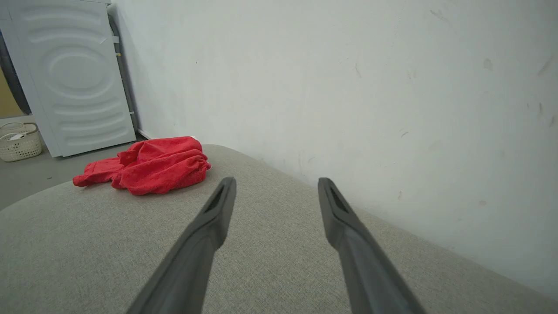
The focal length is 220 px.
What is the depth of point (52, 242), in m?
0.273
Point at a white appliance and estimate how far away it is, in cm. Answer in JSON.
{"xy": [57, 34], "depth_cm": 104.9}
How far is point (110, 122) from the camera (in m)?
1.369
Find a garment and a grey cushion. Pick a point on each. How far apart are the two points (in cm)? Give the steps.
Garment: pixel (163, 165), depth ≈ 37.6 cm
Grey cushion: pixel (88, 238), depth ≈ 27.7 cm
Difference in the image plane ≈ 10.7 cm
Depth difference = 37.6 - 27.7 = 9.9 cm
Total distance = √(difference in the image plane² + depth difference²) = √(10.7² + 9.9²) = 14.6 cm
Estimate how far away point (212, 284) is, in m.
0.223
